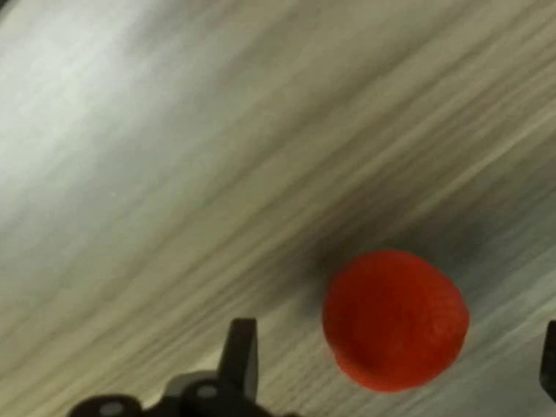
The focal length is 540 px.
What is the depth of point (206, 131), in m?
0.17
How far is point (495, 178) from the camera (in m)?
0.17
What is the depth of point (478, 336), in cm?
20.1
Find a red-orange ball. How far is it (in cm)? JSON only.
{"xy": [395, 321], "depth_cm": 15.2}
